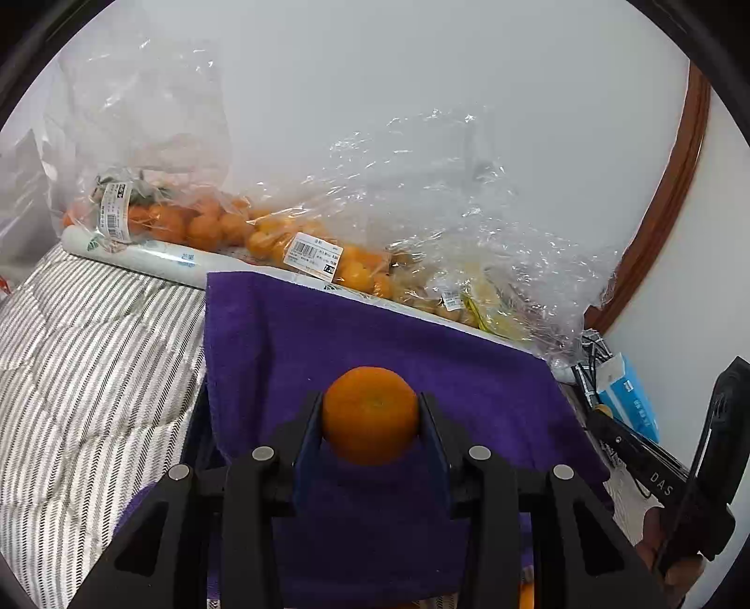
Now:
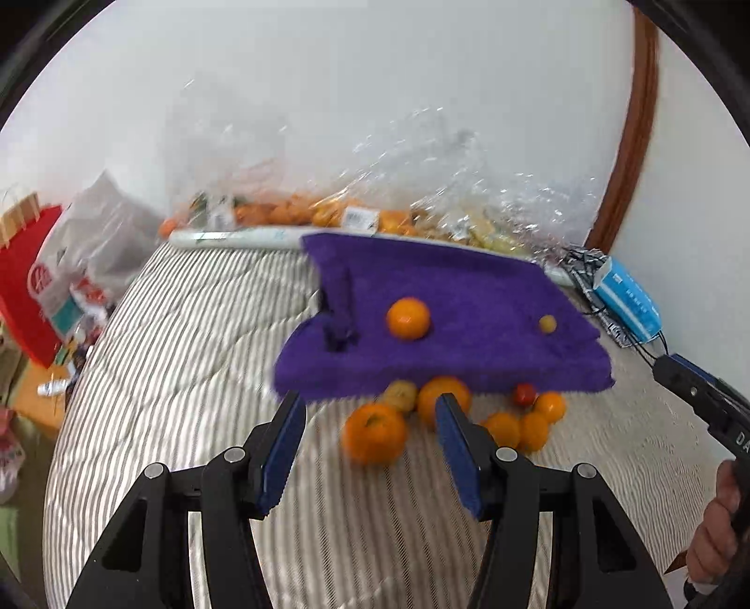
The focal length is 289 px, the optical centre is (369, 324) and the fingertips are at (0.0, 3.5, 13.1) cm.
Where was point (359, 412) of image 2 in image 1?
out of view
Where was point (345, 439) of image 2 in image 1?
out of view
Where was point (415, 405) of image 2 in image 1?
out of view
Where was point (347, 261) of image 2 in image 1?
[273, 329]
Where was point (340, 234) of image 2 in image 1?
[274, 278]
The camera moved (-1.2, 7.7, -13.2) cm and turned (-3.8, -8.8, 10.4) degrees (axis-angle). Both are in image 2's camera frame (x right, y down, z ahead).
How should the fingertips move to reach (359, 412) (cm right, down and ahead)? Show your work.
Match in image 1: out of view, so can't triangulate
Depth ≈ 18.1 cm
Right of the camera = (x − centre x) × depth / focal length = (359 − 369) × 18.1 / 289 = -0.6 cm
Down from the camera = (y − centre y) × depth / focal length = (412 − 324) × 18.1 / 289 = 5.5 cm
From the fingertips = (right, down, depth) − fingertips = (-0.6, 5.5, 18.1) − (0.0, 3.5, 13.1) = (-0.6, 2.0, 5.0) cm
Between the fingers? no
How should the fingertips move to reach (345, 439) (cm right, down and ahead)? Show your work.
Match in image 1: out of view, so can't triangulate
Depth ≈ 17.5 cm
Right of the camera ≈ -1.5 cm
Down from the camera ≈ 7.3 cm
From the fingertips = (right, down, depth) − fingertips = (-1.5, 7.3, 17.5) − (0.0, 3.5, 13.1) = (-1.5, 3.8, 4.4) cm
Between the fingers? no
